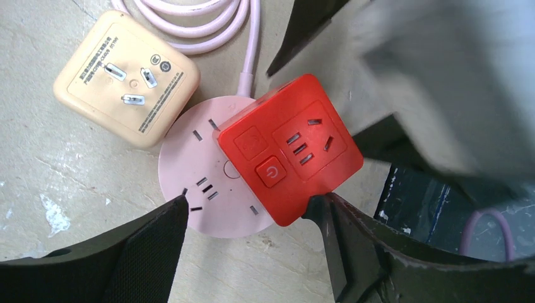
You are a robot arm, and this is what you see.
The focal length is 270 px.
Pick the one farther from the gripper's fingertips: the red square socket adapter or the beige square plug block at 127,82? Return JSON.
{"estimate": "beige square plug block"}
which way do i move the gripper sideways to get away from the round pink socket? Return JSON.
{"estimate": "right"}
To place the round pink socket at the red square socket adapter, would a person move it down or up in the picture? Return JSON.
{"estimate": "up"}
